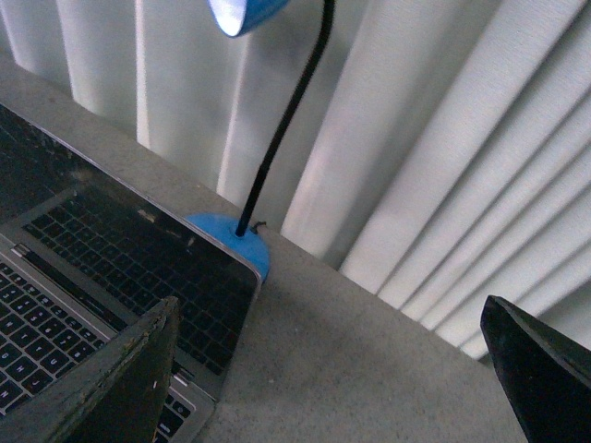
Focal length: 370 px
If a robot asked for the item further left, in the camera's view, chose wrongly, which did it take, the laptop near (x=89, y=283) or the blue lamp near (x=236, y=17)?

the blue lamp

If the gripper moves right in the camera's view, relative to the laptop near (x=89, y=283) is it heading away from it or toward it?

away from it

Were both items moved onto the same ray from the camera without changing their distances, which would be the occluded one, the blue lamp near (x=236, y=17) or the laptop near (x=89, y=283)?

the laptop

